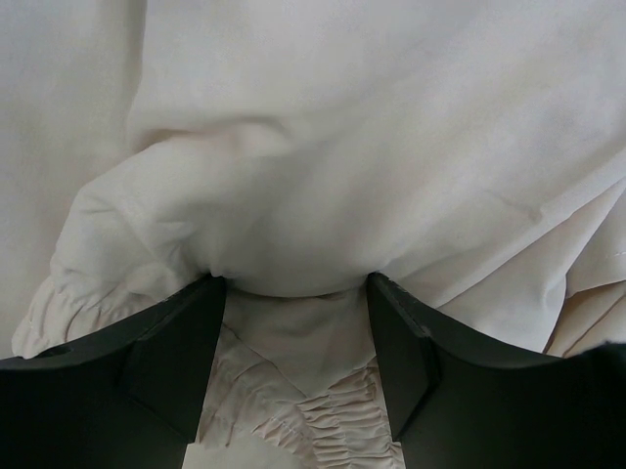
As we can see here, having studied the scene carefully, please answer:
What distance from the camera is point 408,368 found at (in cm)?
9.0

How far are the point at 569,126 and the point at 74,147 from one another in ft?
0.56

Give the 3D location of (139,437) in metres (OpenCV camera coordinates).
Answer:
(-0.035, 0.041, 0.078)

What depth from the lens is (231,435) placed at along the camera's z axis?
0.16m

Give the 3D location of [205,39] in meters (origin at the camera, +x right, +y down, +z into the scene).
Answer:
(-0.031, -0.061, 0.115)

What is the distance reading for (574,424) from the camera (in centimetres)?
4.0

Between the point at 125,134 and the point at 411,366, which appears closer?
the point at 411,366

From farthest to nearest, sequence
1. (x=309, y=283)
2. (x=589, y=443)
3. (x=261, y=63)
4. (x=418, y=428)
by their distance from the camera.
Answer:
(x=309, y=283) > (x=261, y=63) > (x=418, y=428) > (x=589, y=443)

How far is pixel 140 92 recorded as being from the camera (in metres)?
0.12

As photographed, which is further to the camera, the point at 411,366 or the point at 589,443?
the point at 411,366

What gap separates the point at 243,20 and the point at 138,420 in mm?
111

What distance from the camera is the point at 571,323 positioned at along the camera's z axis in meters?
0.16

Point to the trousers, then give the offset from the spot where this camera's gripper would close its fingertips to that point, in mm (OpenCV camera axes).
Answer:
(343,148), offset (17, -47, -20)

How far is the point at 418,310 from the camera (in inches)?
3.93

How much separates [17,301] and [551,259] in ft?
0.69

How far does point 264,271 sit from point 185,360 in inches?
1.79

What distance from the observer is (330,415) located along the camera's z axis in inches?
6.12

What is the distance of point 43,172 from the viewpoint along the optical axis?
0.13 metres
